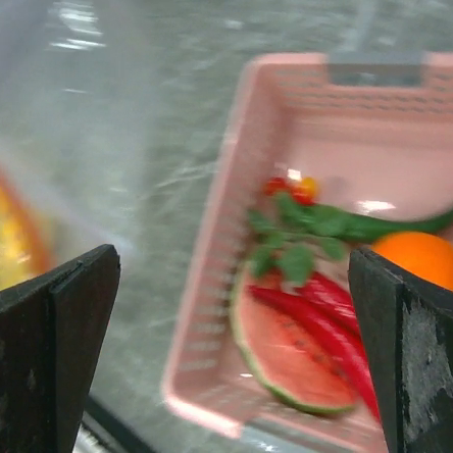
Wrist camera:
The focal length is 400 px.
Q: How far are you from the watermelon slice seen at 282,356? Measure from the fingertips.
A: Approx. 0.201 meters
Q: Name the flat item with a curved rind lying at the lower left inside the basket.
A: A watermelon slice
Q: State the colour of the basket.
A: The basket is pink.
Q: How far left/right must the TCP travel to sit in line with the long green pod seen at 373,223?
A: Right 0.105 meters
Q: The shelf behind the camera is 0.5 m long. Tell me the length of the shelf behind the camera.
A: 0.5 m
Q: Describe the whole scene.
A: A pink plastic basket sits on a grey, marbled surface and holds a watermelon slice, red peppers, a long green vegetable, green leaves, small red and yellow-orange items and a round orange item. Two dark gripper fingers reach in from the lower left and lower right. A blurry, see-through object with something yellow and orange is at the left edge.
